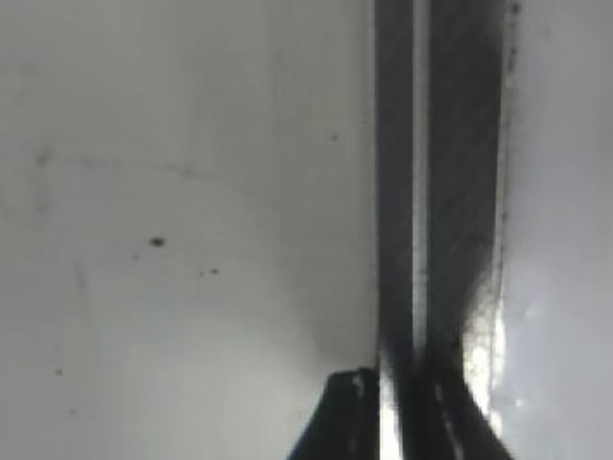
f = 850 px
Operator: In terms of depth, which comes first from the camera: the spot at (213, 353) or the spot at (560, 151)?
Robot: spot at (560, 151)
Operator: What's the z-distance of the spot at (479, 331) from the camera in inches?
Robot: 4.2
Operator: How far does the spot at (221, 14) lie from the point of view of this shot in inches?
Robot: 3.8
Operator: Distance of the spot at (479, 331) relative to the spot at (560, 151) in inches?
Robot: 1.0
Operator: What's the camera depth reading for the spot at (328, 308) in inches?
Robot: 4.4
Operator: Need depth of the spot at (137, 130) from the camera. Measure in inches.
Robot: 4.1
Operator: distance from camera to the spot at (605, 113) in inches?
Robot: 3.7
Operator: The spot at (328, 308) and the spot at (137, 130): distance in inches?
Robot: 1.3
